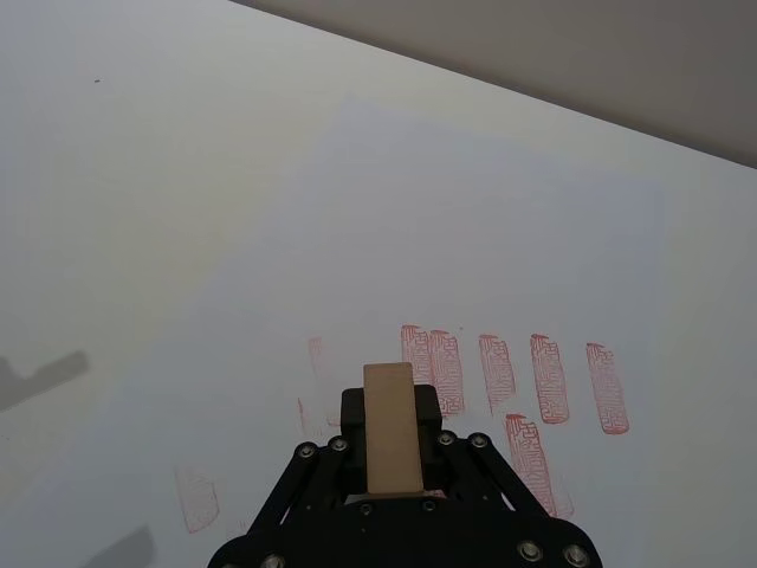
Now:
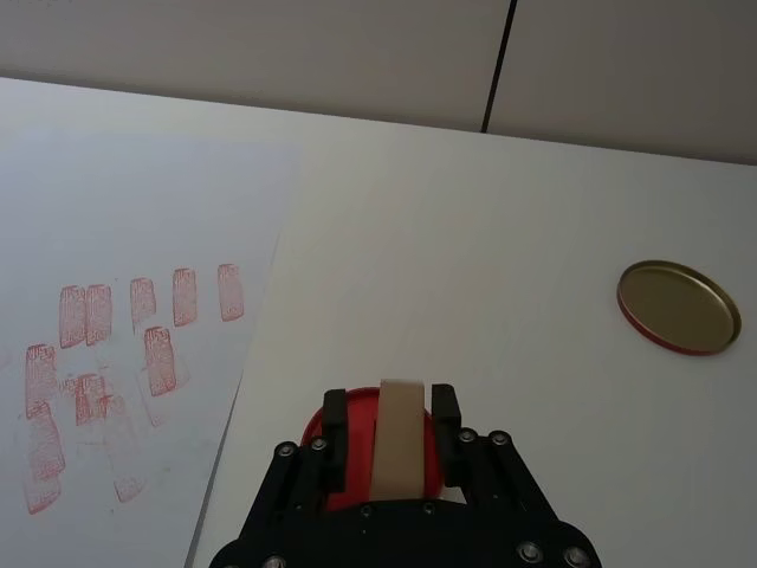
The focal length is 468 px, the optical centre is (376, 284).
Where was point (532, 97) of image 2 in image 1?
out of view
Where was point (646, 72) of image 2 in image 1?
out of view
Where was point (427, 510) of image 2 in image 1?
on the gripper
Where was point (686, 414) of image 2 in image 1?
out of view
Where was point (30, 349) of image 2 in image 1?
hidden
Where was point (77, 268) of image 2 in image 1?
[414, 298]
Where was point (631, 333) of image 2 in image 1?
out of view
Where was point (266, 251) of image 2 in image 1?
[649, 337]
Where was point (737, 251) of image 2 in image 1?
out of view
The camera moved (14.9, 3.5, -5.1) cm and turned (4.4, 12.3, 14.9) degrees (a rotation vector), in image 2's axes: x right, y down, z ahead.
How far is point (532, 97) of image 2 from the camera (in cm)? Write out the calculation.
Match in image 1: out of view, so can't triangulate
Estimated depth: about 34.9 cm
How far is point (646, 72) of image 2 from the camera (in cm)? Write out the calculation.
Match in image 1: out of view, so can't triangulate
Estimated depth: about 32.4 cm
